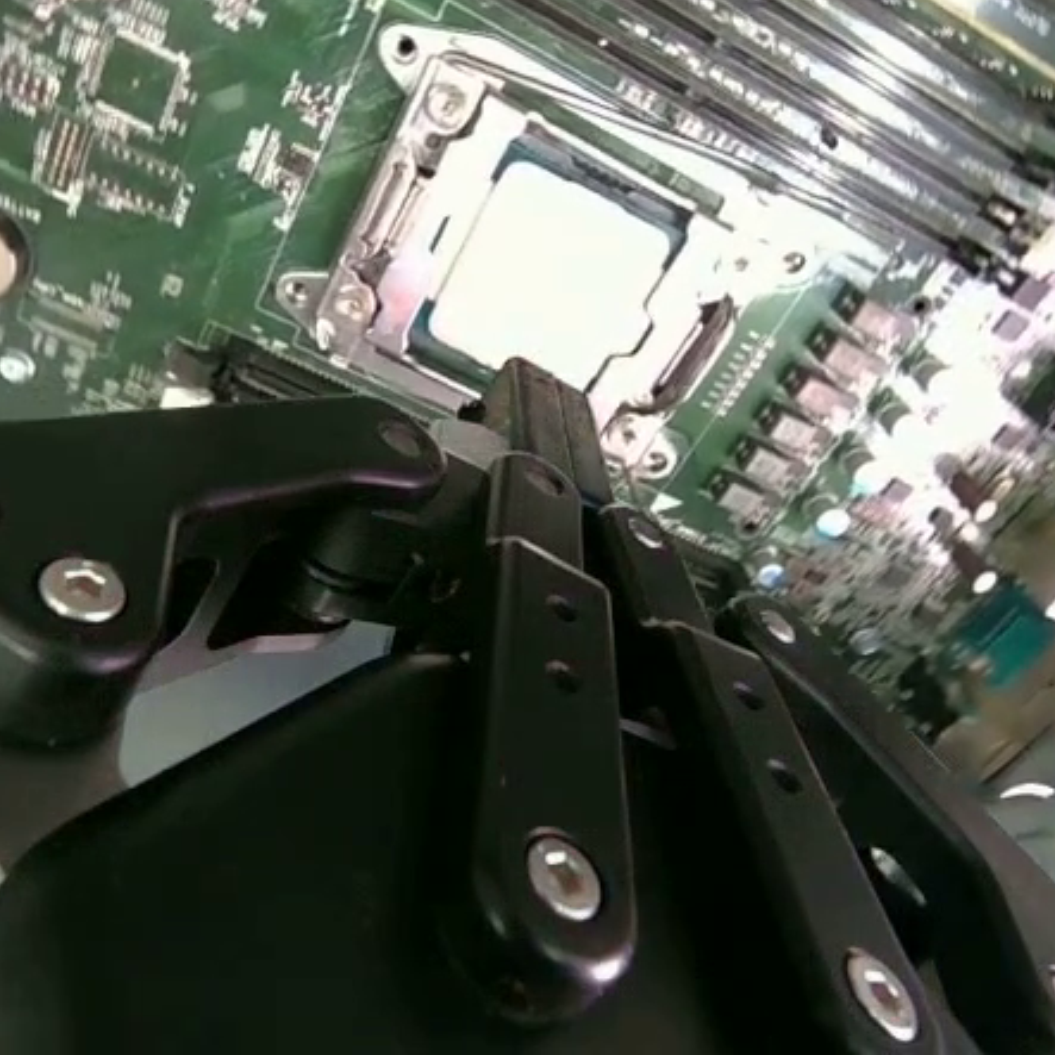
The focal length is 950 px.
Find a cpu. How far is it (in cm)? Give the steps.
Position in the image: (551, 272)
Edge pixels: (468, 240), (642, 333)
Span in pixels = √((642 − 468)² + (333 − 240)²) = 197 px
Actual span ≈ 4.4 cm
Depth = focal length × actual span / span in pixels = 950 × 4.4 / 197 = 21.2 cm
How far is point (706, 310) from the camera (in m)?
0.211
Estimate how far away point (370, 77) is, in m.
0.190
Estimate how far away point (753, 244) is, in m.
0.202
